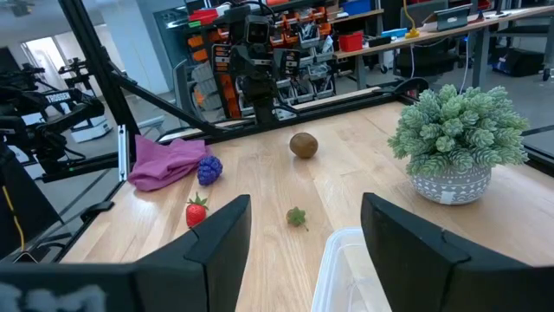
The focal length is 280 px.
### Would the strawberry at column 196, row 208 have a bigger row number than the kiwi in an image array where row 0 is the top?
yes

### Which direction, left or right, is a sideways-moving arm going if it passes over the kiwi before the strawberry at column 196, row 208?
left

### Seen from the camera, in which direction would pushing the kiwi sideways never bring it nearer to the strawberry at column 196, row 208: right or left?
right

